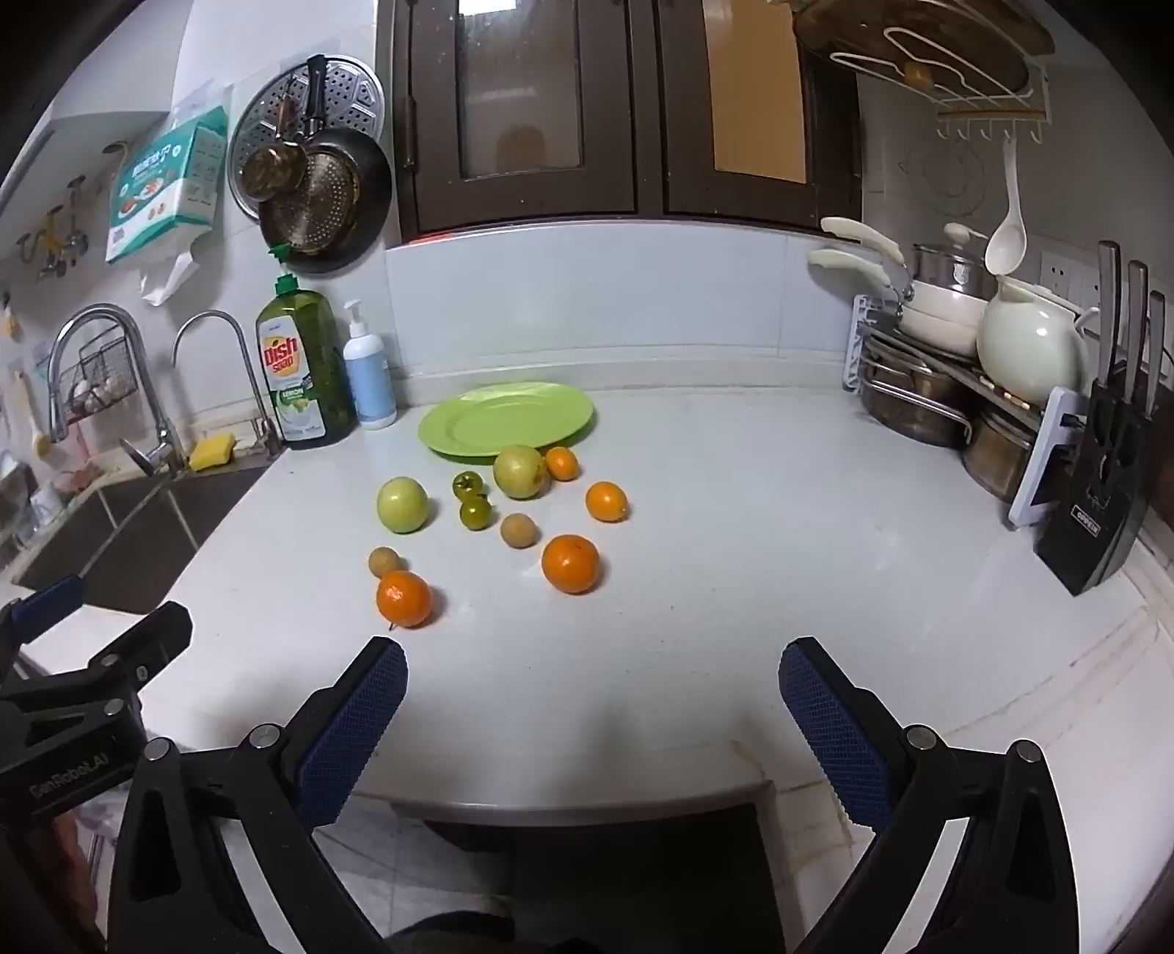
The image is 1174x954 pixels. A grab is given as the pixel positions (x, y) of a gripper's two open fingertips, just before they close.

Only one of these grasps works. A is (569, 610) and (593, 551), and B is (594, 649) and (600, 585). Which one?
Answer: A

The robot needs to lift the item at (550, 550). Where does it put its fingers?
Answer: [[526, 560], [621, 596]]

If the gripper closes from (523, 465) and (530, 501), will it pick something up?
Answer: Yes

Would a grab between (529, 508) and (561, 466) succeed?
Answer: No

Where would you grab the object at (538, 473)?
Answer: [[487, 487], [554, 484]]

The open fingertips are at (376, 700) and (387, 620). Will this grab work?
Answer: No

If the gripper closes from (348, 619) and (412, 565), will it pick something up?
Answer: No

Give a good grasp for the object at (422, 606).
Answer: [[368, 638], [437, 580]]

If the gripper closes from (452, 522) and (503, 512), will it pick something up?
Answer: Yes

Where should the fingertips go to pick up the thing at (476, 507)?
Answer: [[452, 525], [504, 514]]

